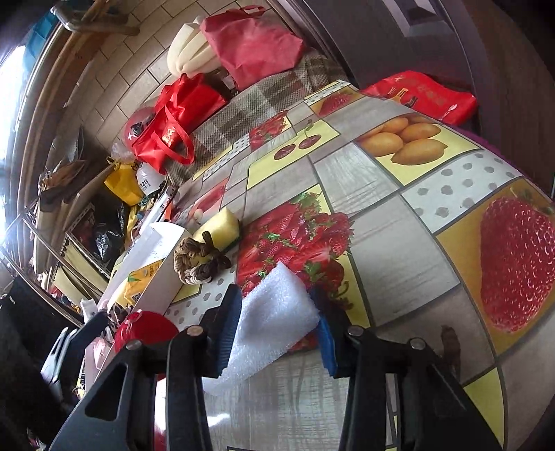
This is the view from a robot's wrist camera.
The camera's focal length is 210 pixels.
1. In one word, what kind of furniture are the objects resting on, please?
Table
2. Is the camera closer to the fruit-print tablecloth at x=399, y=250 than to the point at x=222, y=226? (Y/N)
Y
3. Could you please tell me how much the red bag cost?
Sorry, the photo can't show that.
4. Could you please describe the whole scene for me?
A gripper with black ridged fingers is positioned over a surface covered in a checked, fruit-patterned covering, with a white object by its fingertips. A small brown item and a pale yellow block lie nearby, next to a white box. Red bags and other assorted items are piled up in the background by a tiled wall.
